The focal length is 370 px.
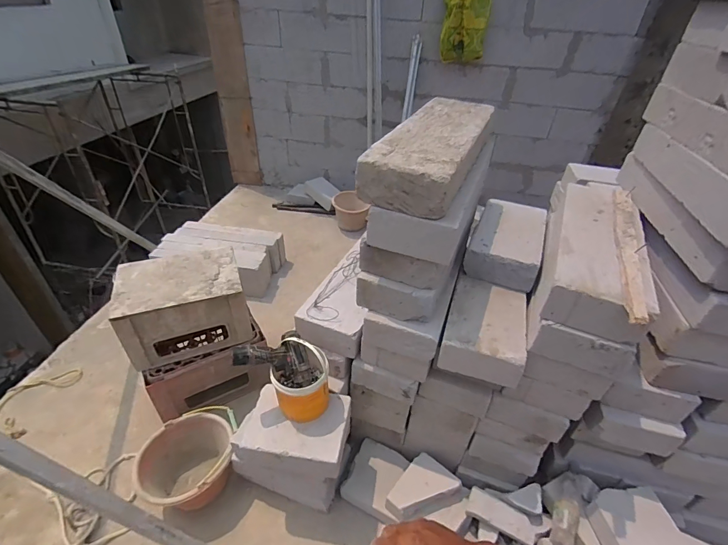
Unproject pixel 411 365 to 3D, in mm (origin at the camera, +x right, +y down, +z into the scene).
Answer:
(132, 258, 1034)

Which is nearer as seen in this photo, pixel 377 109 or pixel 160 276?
pixel 160 276

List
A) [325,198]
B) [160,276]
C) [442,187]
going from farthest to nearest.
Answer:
[325,198] > [160,276] > [442,187]

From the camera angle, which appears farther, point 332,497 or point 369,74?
point 369,74

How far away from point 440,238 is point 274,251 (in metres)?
1.582

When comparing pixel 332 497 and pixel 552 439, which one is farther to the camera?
pixel 332 497

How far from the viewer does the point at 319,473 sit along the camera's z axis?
1.050 meters

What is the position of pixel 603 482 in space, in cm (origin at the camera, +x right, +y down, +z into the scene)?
(77.5, 68.1, 120.4)

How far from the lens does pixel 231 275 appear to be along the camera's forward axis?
52.30 inches

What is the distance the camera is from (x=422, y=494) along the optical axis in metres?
1.178

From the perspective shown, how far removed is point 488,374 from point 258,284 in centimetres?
139.3

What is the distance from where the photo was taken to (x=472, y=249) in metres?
1.089

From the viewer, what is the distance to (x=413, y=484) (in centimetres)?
118.8

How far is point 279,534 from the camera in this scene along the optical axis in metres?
1.178

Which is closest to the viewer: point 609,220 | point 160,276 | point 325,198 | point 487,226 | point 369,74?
point 609,220

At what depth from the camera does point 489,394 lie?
1047mm

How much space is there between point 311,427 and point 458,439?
500mm

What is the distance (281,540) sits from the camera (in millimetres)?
1165

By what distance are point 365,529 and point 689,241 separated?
1227mm

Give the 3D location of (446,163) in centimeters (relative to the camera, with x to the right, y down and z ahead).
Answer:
(17.2, -22.6, 77.1)

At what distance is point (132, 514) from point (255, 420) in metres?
0.339

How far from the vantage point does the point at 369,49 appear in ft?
7.983

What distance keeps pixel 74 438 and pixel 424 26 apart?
2.791m
